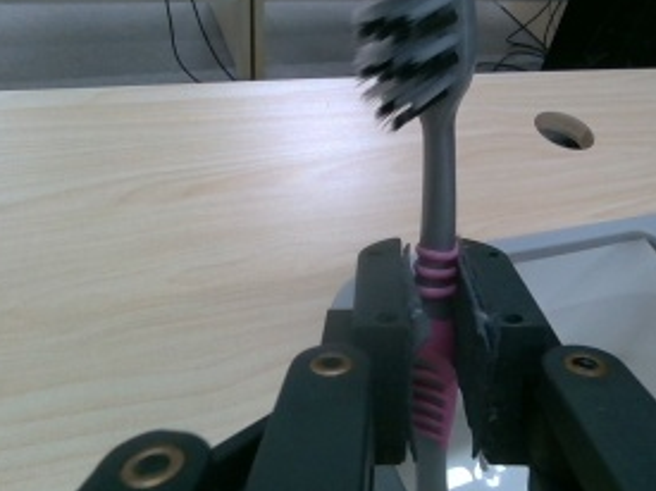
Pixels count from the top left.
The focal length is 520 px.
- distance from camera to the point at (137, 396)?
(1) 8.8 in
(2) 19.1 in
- 1
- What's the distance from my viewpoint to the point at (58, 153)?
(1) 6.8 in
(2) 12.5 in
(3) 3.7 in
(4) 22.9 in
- 2
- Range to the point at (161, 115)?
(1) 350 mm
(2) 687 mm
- 1
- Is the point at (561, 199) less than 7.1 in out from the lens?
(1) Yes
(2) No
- 2
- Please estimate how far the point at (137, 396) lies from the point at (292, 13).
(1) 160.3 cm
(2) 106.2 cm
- 1
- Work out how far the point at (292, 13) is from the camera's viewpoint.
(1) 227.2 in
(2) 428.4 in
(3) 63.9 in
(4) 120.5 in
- 3
